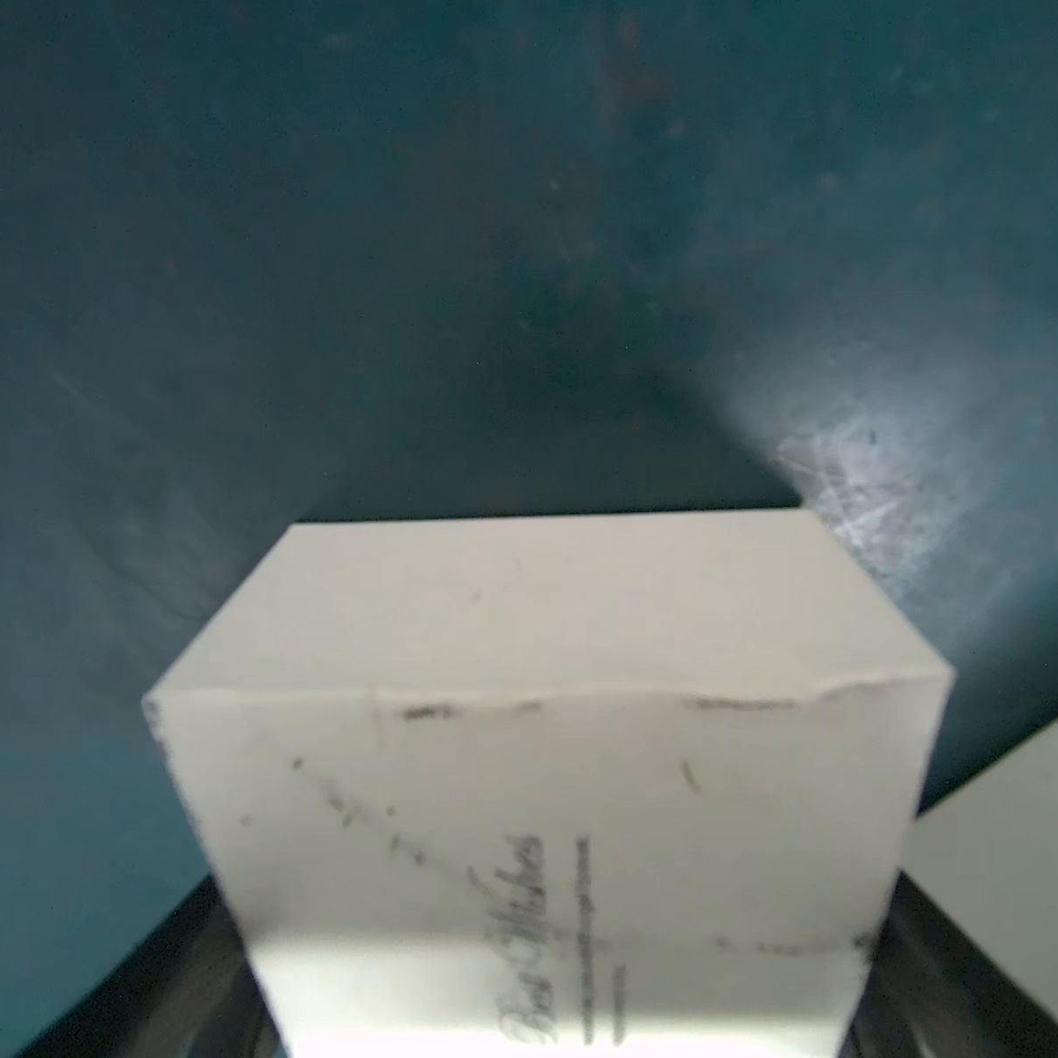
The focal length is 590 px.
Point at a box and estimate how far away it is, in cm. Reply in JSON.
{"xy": [547, 755], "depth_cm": 5.9}
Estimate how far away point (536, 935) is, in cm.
6.8
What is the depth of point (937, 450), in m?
0.081
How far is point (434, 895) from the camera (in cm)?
6.6
